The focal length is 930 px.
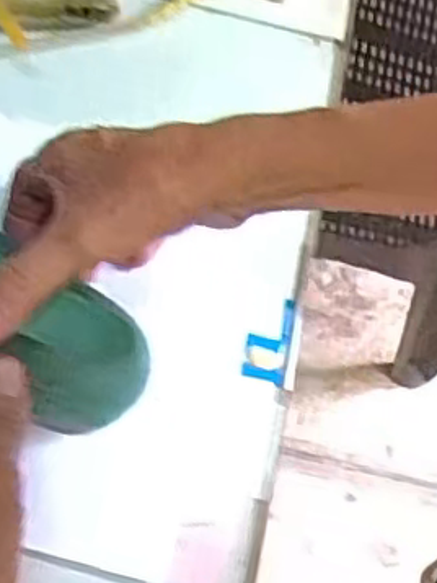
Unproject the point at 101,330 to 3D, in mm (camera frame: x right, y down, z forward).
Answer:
(-51, 17, 408)

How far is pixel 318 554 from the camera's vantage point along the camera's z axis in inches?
46.64

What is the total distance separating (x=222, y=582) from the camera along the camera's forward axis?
48.3 cm

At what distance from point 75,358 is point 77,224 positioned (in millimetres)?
61

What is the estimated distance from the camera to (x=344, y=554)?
1189 millimetres

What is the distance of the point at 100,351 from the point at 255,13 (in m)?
0.271

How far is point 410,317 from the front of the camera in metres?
1.271

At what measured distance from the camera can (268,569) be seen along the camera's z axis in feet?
3.823

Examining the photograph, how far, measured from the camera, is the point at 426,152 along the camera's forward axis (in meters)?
0.358

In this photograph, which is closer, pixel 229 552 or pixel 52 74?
pixel 229 552

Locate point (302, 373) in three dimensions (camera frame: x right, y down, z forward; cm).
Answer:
(11.2, 10.8, 124.5)

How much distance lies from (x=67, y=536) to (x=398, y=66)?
0.644 metres

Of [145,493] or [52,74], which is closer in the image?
[145,493]

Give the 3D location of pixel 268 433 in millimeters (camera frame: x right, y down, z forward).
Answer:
(27, 76, 504)

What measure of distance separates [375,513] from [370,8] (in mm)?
638

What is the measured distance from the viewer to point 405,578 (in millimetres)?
1188

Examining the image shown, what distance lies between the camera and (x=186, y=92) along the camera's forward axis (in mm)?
570

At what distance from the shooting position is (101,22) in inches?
21.39

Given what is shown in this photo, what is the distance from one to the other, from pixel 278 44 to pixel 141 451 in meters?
0.263
